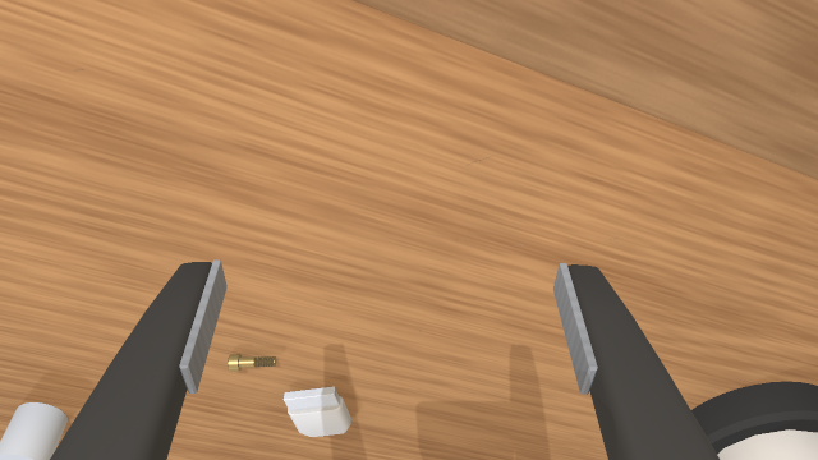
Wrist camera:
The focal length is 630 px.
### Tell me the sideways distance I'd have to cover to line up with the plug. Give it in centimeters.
left 4.1

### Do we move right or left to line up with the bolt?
left

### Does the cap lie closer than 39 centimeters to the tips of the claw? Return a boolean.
True

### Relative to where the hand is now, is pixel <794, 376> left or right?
right

